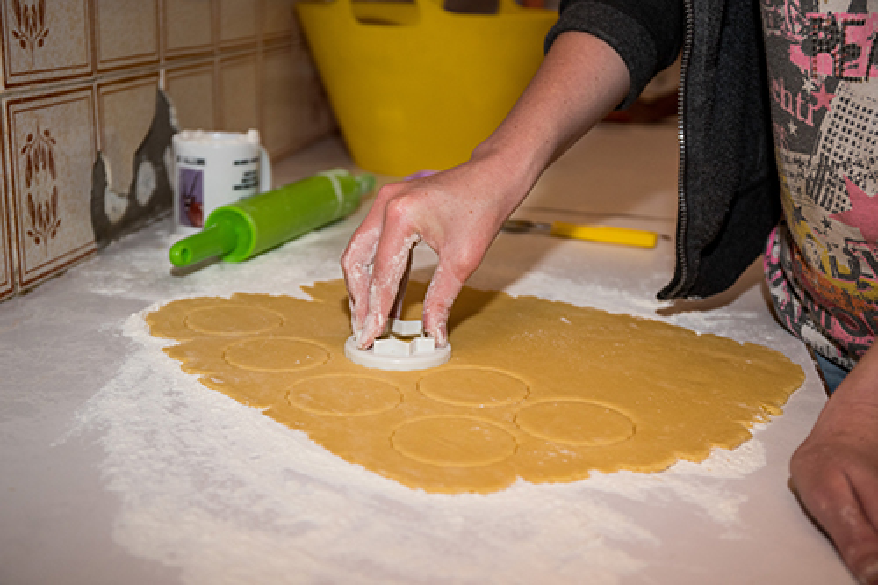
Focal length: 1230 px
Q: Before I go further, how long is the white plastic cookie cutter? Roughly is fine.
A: 8 centimetres.
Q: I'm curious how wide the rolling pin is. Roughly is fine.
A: 5 centimetres.
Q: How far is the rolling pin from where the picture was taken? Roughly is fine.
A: 112 centimetres.
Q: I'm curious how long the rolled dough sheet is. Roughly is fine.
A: 44 centimetres.
